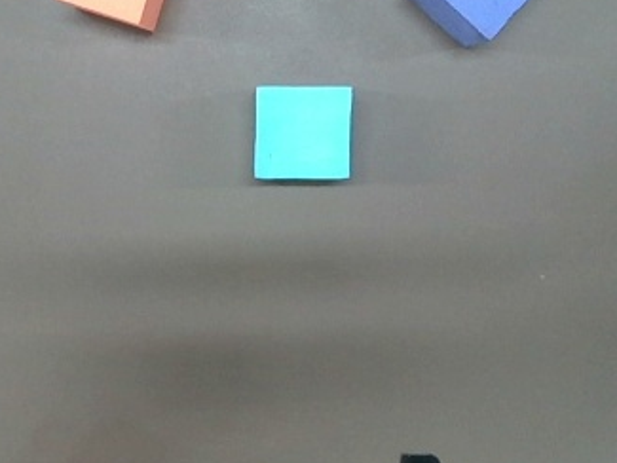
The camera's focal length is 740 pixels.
Seen from the camera, the spot at pixel <452, 38> lies at a depth of 52.4 cm.
Along the camera's viewing axis, the spot at pixel <46, 160> is 51.8 cm out.
Looking through the camera, the spot at pixel <143, 388> is about 55.2 cm away.
The spot at pixel <48, 412> lies at a distance from the spot at pixel <452, 38> of about 40.7 cm.
In this image, the depth of the spot at pixel <169, 150> is roughly 52.3 cm.
The camera's distance to the spot at pixel <48, 412> comes out to 55.0 cm.
The camera's distance to the spot at pixel <122, 437> comes out to 55.7 cm.
The actual distance between the spot at pixel <143, 388> and the spot at pixel <46, 160> is close to 18.5 cm.
